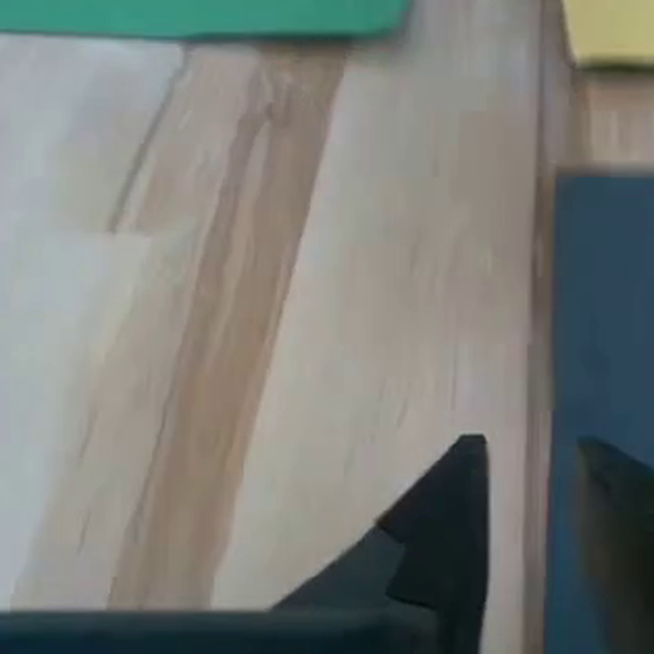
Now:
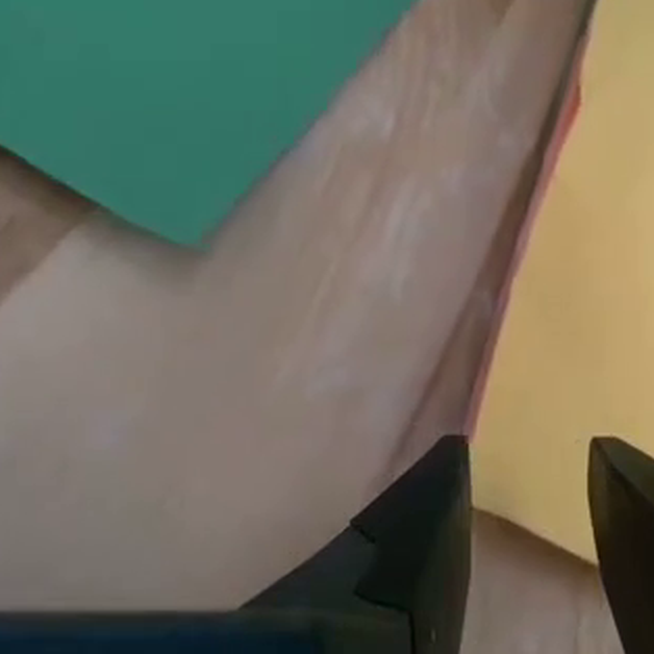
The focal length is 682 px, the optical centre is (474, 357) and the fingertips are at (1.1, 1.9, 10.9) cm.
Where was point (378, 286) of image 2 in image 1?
[492, 22]
